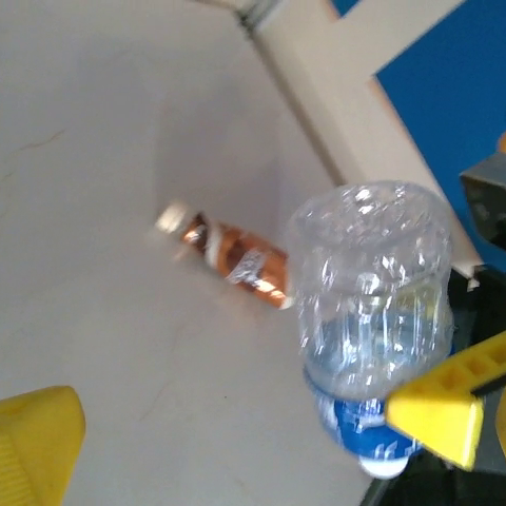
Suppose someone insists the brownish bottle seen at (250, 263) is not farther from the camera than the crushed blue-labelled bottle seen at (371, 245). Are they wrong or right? wrong
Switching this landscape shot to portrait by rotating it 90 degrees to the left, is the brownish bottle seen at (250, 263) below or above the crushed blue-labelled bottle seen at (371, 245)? below
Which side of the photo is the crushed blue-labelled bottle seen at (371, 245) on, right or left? right
